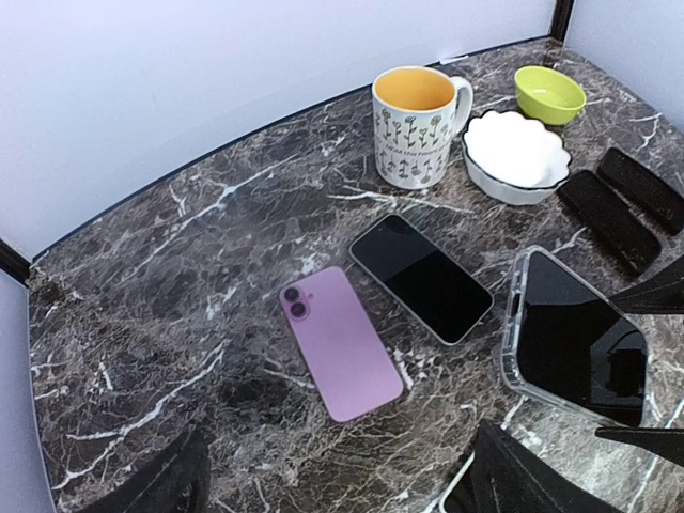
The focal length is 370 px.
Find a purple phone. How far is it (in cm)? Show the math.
Location: (355, 374)
Endpoints: (306, 359), (372, 326)
Apparent size = √((372 − 306)² + (359 − 326)²) = 74 px
Real size ≈ 6.8 cm
Distance = focal length × real size ÷ apparent size = 370 × 6.8 ÷ 74 = 34.0 cm
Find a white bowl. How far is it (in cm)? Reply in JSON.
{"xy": [516, 159], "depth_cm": 41.3}
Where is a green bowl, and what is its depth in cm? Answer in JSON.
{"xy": [549, 96], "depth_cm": 46.9}
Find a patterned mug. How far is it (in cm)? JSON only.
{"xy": [404, 150], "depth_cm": 36.1}
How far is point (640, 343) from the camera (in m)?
0.176
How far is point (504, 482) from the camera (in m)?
0.071
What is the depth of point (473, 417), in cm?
28.5
